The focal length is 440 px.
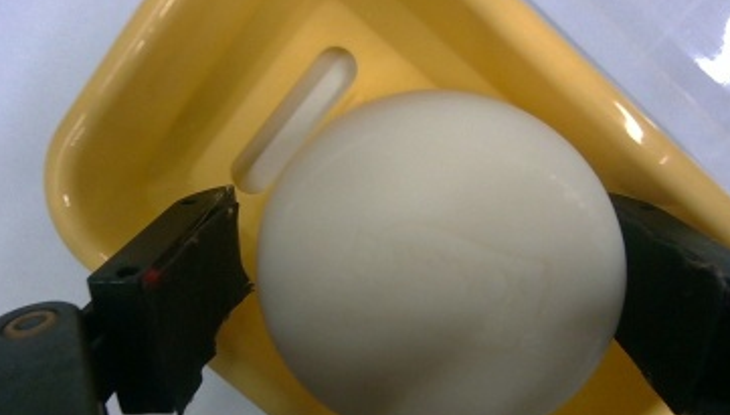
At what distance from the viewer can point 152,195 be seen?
0.11 meters

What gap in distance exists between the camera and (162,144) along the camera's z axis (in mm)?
107

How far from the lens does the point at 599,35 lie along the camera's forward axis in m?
0.11

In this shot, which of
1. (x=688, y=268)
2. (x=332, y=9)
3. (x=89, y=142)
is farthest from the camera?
(x=332, y=9)

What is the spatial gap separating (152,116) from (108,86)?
13mm

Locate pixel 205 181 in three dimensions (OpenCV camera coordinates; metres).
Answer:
(-0.044, -0.007, 0.121)

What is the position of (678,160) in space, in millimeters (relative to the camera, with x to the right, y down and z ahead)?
(57, -8, 78)

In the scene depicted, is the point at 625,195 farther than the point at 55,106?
No

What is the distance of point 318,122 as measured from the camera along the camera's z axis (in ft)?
0.38

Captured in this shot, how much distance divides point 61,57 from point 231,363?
0.10 meters

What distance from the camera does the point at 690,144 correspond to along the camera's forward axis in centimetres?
10.9

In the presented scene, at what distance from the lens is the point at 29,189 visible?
129 mm

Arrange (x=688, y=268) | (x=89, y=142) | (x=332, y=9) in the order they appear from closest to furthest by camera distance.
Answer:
(x=688, y=268), (x=89, y=142), (x=332, y=9)

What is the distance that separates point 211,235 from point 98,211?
0.03 meters

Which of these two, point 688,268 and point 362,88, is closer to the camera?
point 688,268

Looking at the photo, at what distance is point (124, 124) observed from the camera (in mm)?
93

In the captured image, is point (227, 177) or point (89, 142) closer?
point (89, 142)

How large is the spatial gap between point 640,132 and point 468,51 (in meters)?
0.04

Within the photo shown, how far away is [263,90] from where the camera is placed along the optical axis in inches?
4.48

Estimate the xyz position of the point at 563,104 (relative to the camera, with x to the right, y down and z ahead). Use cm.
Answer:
(3.7, -1.9, 8.1)

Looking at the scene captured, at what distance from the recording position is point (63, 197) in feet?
0.28

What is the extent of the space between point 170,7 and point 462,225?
67 millimetres

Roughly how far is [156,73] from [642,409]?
12.2 centimetres
